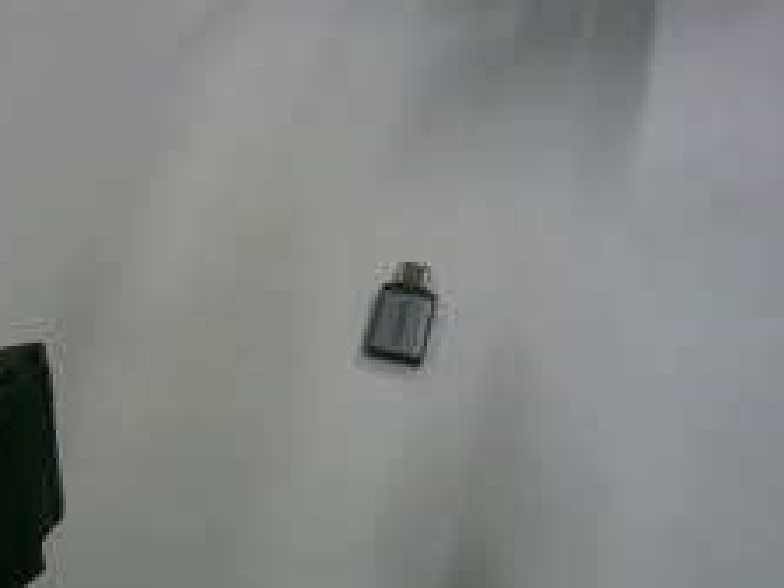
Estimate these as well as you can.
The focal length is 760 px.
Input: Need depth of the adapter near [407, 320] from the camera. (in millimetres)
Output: 189
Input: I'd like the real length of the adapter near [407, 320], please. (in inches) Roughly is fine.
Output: 1
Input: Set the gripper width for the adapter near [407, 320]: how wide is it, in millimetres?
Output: 16
